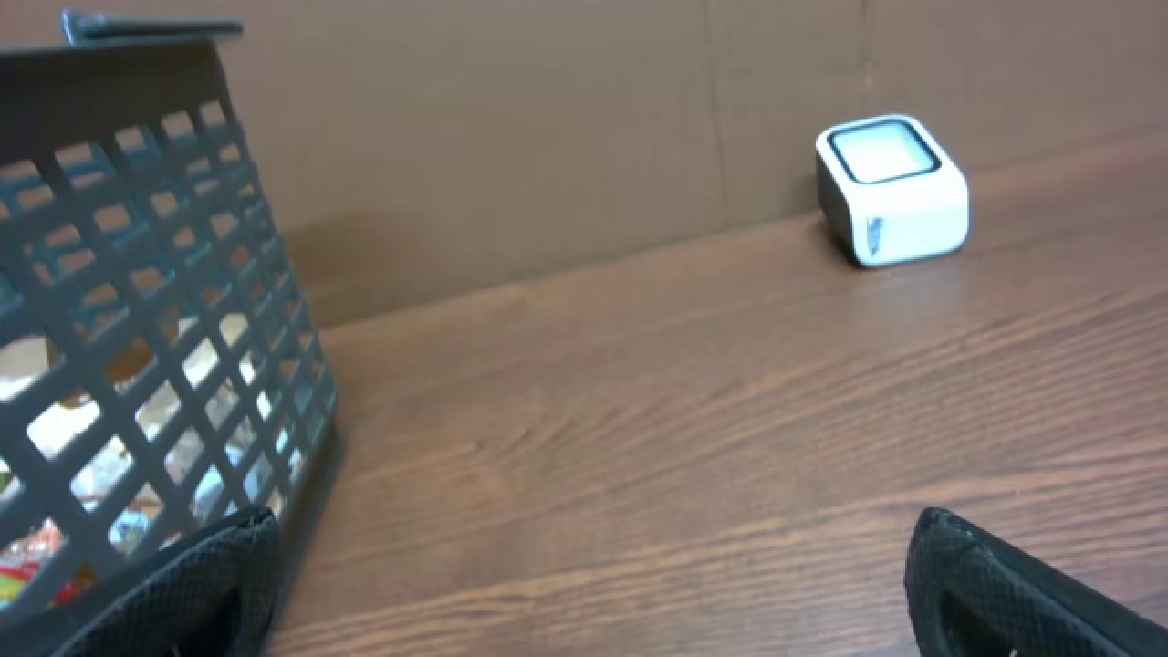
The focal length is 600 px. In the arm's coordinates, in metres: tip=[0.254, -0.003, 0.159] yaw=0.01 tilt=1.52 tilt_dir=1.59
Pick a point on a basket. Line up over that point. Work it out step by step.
Basket: pixel (168, 393)
Where the gripper would land: below the image
Offset right in the image ≈ -0.199 m
Offset up in the image ≈ 0.149 m
Image right, in the arm's axes = (cos(yaw), sin(yaw)) = (cos(0.01), sin(0.01)) = (1.000, 0.010)
Image up, in the arm's axes = (-sin(yaw), cos(yaw)) = (-0.010, 1.000)
Move = offset right * image right + offset up * image up = -0.199 * (1.000, 0.010) + 0.149 * (-0.010, 1.000) = (-0.200, 0.147) m
Goal = tip + move = (0.254, -0.003) + (-0.200, 0.147) = (0.054, 0.144) m
Distance to move = sqrt((-0.200)^2 + 0.147^2) = 0.248 m
Lined up already (within 0.02 m)? 0.248 >= 0.02, so no
